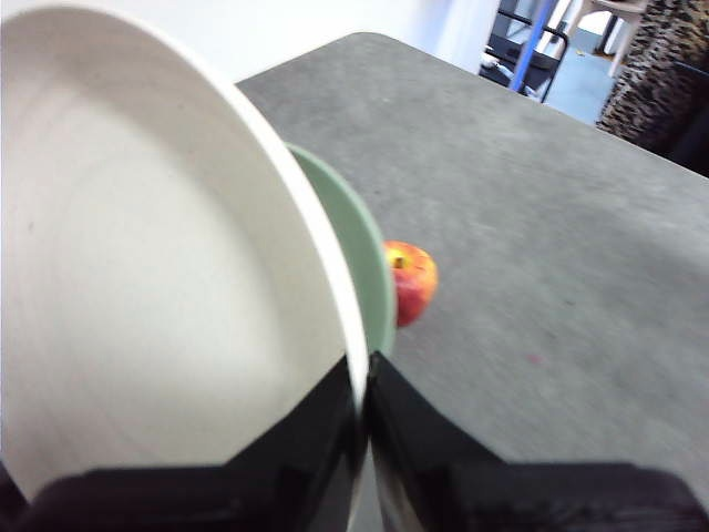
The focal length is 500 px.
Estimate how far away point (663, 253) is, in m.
0.592
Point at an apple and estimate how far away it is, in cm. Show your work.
Position in the image: (414, 270)
Opposite edges: (408, 244), (419, 314)
Size in the image = √((419 - 408)² + (314 - 244)²) = 71 px
Real size ≈ 6.3 cm
Depth = focal length × real size / size in the image = 500 × 6.3 / 71 = 44.4 cm
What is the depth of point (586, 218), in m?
0.619
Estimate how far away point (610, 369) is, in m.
0.467
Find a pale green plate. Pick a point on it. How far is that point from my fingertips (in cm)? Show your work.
Where the fingertips would meet: pixel (362, 368), depth ≈ 13.3 cm
Pale green plate: pixel (356, 227), depth ≈ 30.4 cm
Forward = object depth - fingertip depth = 30.4 - 13.3 = 17.1 cm
Right of the fingertips ≈ -0.4 cm
Down from the fingertips ≈ -5.1 cm
Distance = √(forward² + right² + down²) = √(17.1² + (-0.4)² + (-5.1)²) = 17.8 cm
